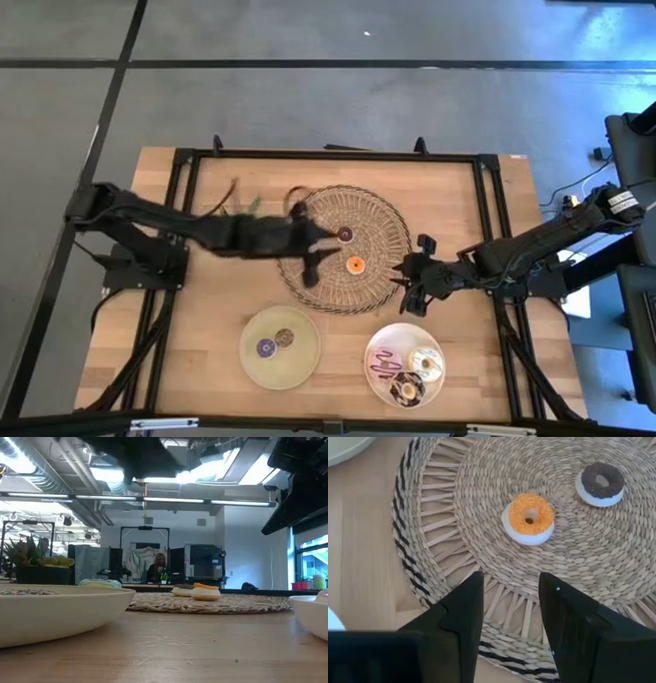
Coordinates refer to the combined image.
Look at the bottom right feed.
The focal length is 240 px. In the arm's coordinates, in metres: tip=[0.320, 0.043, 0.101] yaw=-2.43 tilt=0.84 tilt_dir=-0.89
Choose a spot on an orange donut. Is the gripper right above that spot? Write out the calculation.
Orange donut: at (529, 518)
Spot straight below the gripper: (495, 627)
Gap right in the picture ≈ 0.033 m
Gap up in the picture ≈ 0.097 m
Picture right, in the arm's axes = (cos(yaw), sin(yaw)) = (cos(-2.43), sin(-2.43)) = (-0.757, -0.653)
Picture up, in the arm's axes = (-sin(yaw), cos(yaw)) = (0.653, -0.757)
Move = gap right · picture right + gap up · picture up = 0.033 · (-0.757, -0.653) + 0.097 · (0.653, -0.757) = (0.038, -0.095) m
Target = tip + move = (0.320, 0.043) + (0.038, -0.095) = (0.358, -0.052) m
Distance to move = √(0.038² + (-0.095)²) = 0.102 m
Lined up (within 0.02 m)? 0.102 ≥ 0.02, so no
